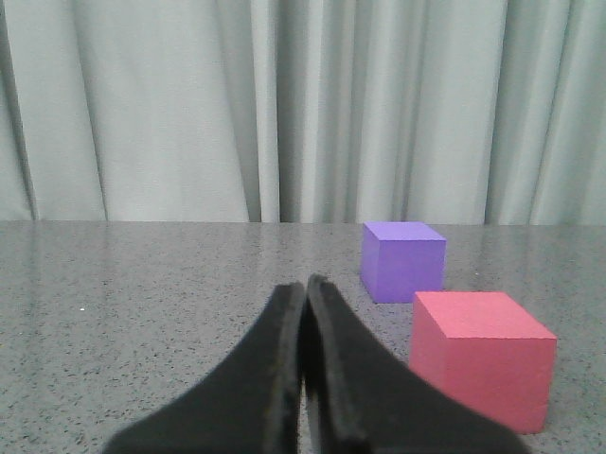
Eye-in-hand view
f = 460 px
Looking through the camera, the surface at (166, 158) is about 64.9 centimetres away.
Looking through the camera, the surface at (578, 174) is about 71.3 centimetres away.
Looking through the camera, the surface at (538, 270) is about 50.8 centimetres away.
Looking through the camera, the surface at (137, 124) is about 63.8 centimetres away.
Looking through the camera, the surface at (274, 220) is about 68.0 centimetres away.
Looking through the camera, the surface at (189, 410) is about 6.3 centimetres away.
